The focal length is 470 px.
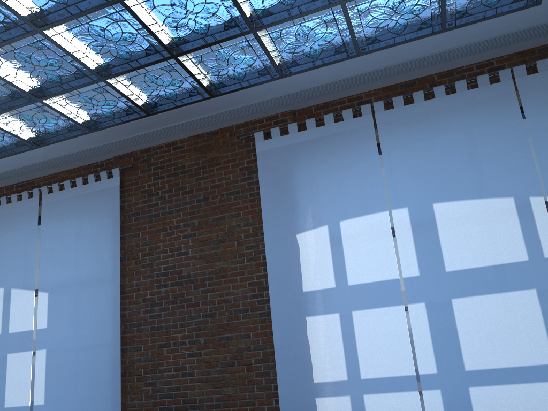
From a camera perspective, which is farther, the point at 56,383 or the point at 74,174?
the point at 74,174

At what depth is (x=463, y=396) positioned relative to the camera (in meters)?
4.06

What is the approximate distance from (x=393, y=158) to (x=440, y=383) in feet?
7.10

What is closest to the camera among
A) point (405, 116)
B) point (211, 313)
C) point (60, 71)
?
point (60, 71)

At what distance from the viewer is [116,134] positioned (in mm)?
5515

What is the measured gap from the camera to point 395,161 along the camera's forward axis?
4733 millimetres

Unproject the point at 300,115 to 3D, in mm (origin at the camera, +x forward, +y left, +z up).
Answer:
(5336, -298, 1228)

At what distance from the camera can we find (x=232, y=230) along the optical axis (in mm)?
5261

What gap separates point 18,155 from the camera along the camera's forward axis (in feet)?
19.0

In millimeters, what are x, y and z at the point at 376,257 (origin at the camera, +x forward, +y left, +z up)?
(4583, -990, -316)

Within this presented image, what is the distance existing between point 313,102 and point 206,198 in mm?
1620

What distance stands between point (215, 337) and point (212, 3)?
3219 millimetres

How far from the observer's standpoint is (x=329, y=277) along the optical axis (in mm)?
4692

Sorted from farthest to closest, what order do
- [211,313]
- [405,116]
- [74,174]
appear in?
1. [74,174]
2. [211,313]
3. [405,116]

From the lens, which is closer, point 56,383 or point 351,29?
point 351,29

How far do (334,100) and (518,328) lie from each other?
2916mm

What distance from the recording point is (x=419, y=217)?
4.53 metres

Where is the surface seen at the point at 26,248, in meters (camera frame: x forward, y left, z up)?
(6.12, 3.19, -0.30)

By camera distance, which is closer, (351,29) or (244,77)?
(351,29)

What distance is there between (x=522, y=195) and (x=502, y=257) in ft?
1.94

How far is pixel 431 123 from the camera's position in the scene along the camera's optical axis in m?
4.70

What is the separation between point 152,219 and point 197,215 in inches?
23.7

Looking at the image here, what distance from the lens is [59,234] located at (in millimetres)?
5987
